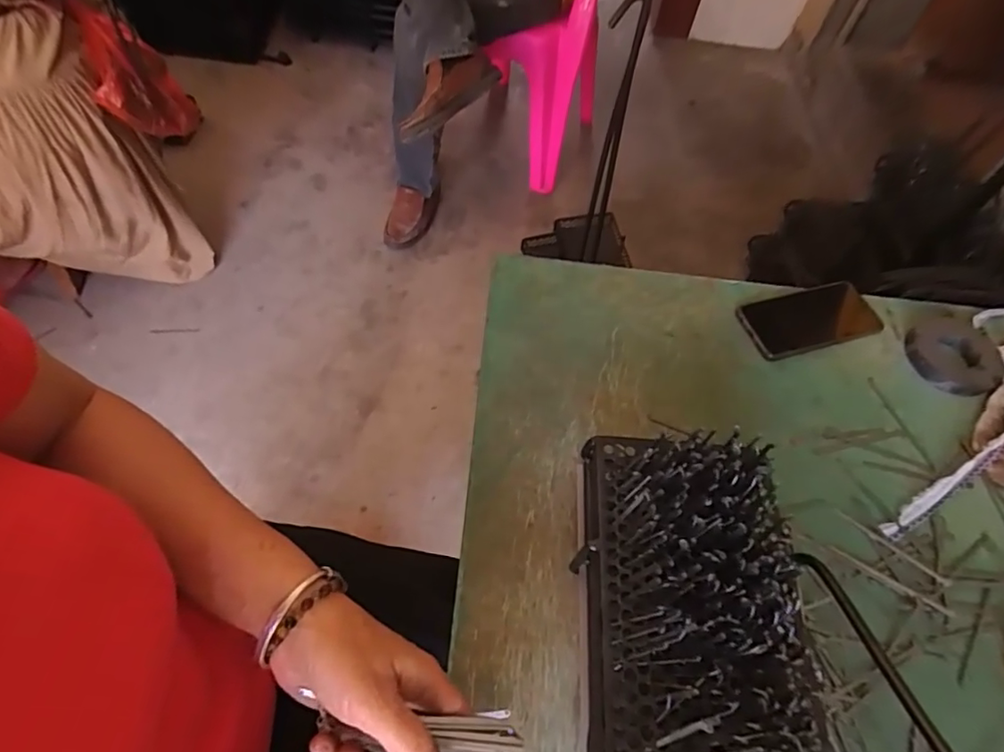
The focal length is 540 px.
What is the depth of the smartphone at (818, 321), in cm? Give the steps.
Edges: (748, 335), (869, 304)
Real size parallel to the image plane ≈ 14.6 cm
Apparent size = sqrt((869 - 748)^2 + (335 - 304)^2) = 125 px
Depth = focal length * real size / apparent size = 540 * 14.6 / 125 = 63.1 cm
